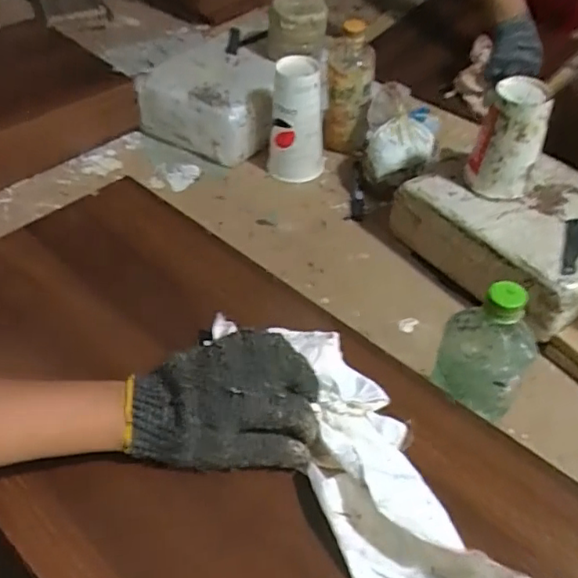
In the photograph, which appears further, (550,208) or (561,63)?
(561,63)

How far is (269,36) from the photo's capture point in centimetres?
84.6

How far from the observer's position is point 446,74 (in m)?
1.009

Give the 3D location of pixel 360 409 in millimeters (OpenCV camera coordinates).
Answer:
(57, 96, 465)

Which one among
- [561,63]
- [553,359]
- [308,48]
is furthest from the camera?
[561,63]

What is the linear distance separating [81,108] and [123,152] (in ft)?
0.315

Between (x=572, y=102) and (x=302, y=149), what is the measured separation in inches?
14.43

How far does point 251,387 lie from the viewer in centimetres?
41.7

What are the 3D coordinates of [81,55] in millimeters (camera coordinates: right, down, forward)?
(-316, -355, 882)

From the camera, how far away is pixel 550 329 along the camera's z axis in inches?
25.60

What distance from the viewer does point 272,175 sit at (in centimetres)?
85.6

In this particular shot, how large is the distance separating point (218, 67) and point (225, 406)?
58.0cm

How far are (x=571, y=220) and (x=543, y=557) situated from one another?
16.18 inches

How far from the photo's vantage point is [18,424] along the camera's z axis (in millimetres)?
375

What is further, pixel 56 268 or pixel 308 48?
pixel 308 48

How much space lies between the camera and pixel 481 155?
0.683 meters

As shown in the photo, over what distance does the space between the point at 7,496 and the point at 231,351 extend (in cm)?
19.3

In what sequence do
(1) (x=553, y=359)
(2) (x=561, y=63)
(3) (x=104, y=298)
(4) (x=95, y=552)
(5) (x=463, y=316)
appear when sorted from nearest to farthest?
1. (4) (x=95, y=552)
2. (5) (x=463, y=316)
3. (3) (x=104, y=298)
4. (1) (x=553, y=359)
5. (2) (x=561, y=63)

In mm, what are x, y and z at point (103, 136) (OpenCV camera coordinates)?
(-272, -224, 853)

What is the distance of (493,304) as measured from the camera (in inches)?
18.87

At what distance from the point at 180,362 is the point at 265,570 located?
0.162 metres

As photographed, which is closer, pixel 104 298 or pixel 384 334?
pixel 104 298

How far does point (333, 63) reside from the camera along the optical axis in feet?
2.518
